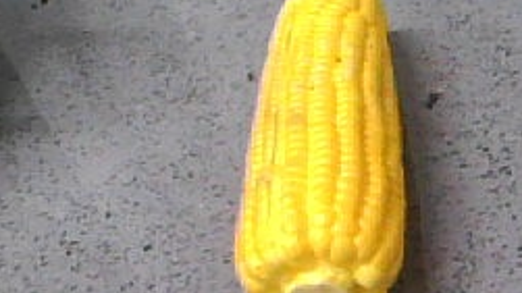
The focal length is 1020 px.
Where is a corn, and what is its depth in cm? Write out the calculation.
Pixel: (323, 150)
Endpoints: (249, 140), (404, 159)
Apparent size = √((404 − 249)² + (159 − 140)²) = 156 px
True size ≈ 4.9 cm
Distance = focal length × true size ÷ apparent size = 1020 × 4.9 ÷ 156 = 32.0 cm
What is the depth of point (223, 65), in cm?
43.4
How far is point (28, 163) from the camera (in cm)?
41.0
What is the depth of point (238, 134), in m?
0.394
